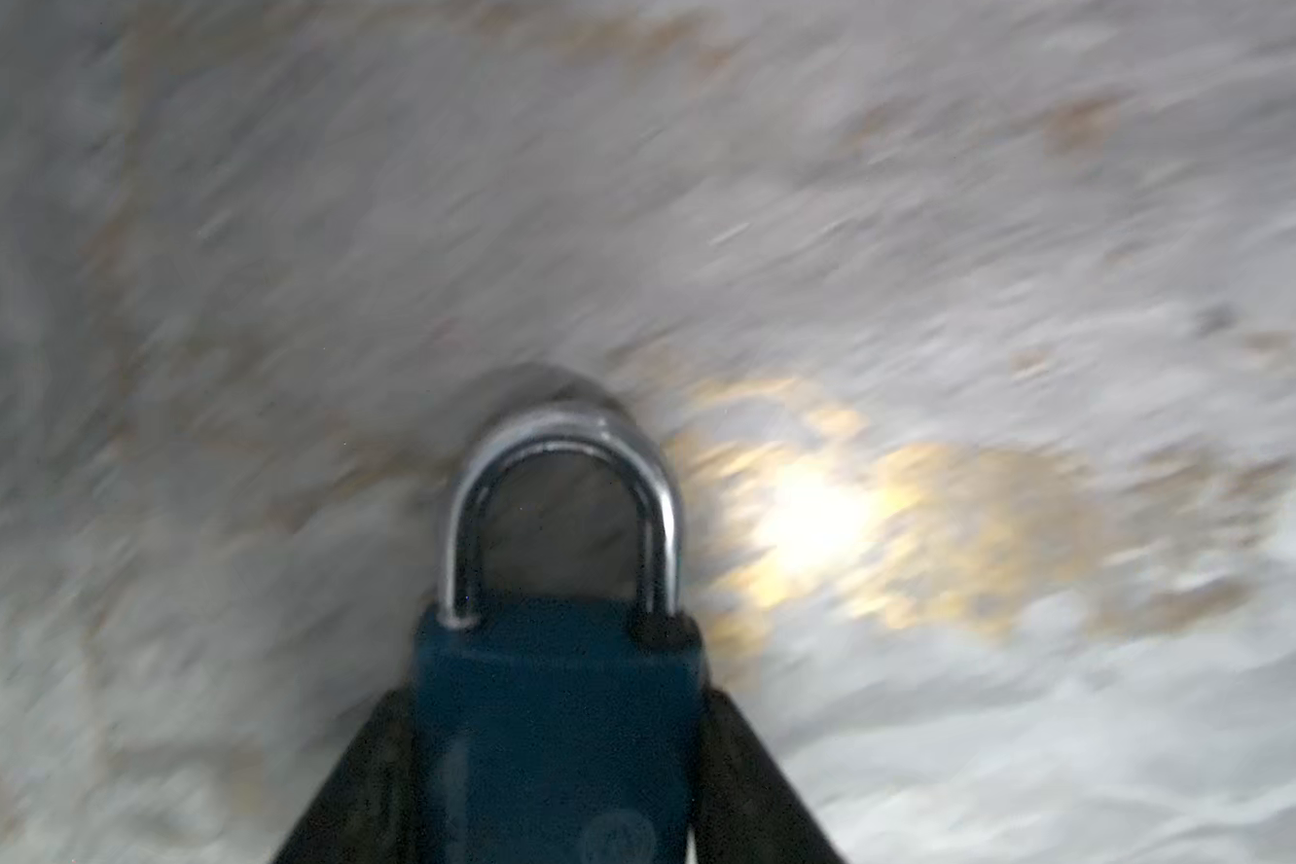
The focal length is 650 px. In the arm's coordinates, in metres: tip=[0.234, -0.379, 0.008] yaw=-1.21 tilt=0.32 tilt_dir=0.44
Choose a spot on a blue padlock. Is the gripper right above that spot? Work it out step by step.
Blue padlock: at (556, 768)
Going straight down, the gripper lands at: (552, 742)
Error right in the picture ≈ 0.000 m
Error up in the picture ≈ 0.004 m
Picture right, in the arm's axes = (cos(yaw), sin(yaw)) = (cos(-1.21), sin(-1.21)) = (0.353, -0.936)
Picture up, in the arm's axes = (-sin(yaw), cos(yaw)) = (0.936, 0.353)
Move = error right × picture right + error up × picture up = 0.000 × (0.353, -0.936) + 0.004 × (0.936, 0.353) = (0.004, 0.001) m
Goal = tip + move = (0.234, -0.379) + (0.004, 0.001) = (0.238, -0.378) m
Distance to move = √(0.004² + 0.001²) = 0.004 m
Lined up (within 0.02 m)? 0.004 < 0.02, so yes
